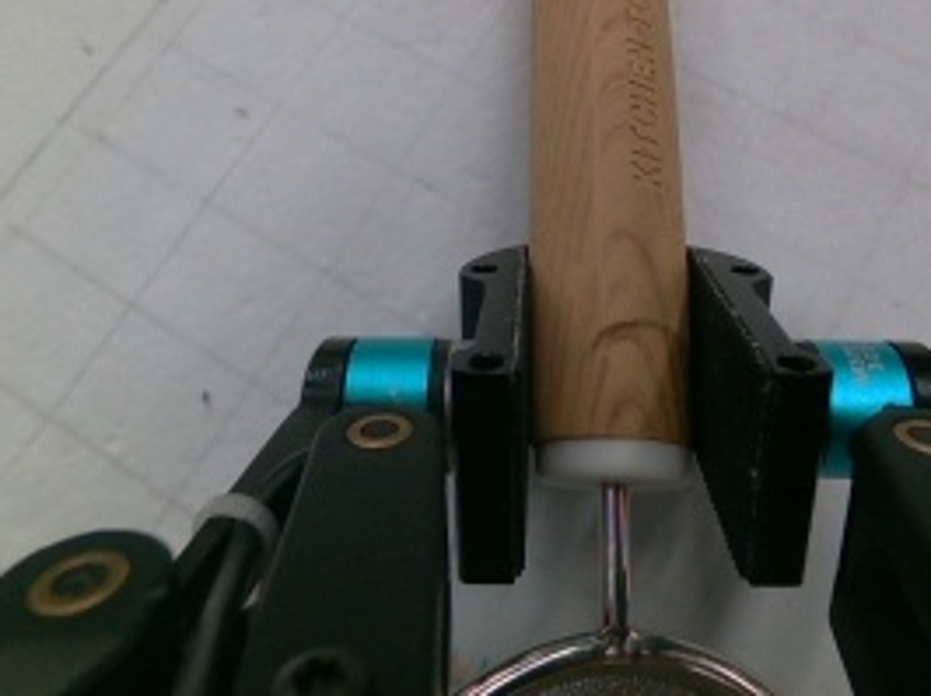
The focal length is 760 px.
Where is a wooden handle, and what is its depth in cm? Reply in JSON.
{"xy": [603, 138], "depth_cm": 8.9}
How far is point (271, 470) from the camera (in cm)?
6.8
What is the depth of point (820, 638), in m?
0.103
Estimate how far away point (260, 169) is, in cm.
12.4
